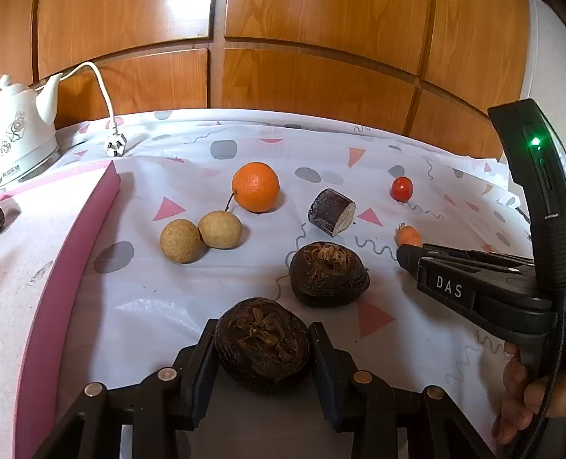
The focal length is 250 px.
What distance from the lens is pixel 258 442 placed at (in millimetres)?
74

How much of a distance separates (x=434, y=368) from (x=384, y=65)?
489mm

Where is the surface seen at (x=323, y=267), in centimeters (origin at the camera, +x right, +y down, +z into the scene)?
(2.2, 2.1, 13.6)

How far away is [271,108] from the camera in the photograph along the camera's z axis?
1.371 feet

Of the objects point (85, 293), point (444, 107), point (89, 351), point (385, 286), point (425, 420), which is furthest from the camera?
point (444, 107)

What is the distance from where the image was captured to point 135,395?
58mm

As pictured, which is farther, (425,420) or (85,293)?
(85,293)

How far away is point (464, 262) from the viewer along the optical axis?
10.9 centimetres

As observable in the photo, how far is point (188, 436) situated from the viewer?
0.070m

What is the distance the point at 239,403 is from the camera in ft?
0.287

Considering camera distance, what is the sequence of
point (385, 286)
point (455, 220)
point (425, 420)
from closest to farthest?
point (425, 420)
point (385, 286)
point (455, 220)

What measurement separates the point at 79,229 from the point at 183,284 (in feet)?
0.260

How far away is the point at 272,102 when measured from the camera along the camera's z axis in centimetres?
41.1

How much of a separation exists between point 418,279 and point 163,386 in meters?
0.119

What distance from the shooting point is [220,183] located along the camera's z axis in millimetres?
236

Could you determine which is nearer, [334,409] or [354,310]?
[334,409]

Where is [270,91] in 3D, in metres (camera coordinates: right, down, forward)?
(-0.018, -0.245, 0.397)

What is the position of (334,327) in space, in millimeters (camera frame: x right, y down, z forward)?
(29, 53, 129)

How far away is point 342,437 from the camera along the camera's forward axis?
79 millimetres

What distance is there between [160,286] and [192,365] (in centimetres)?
6.7

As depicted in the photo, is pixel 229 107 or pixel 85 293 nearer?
pixel 85 293

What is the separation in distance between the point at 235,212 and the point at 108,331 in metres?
0.133

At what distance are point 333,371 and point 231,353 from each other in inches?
1.52
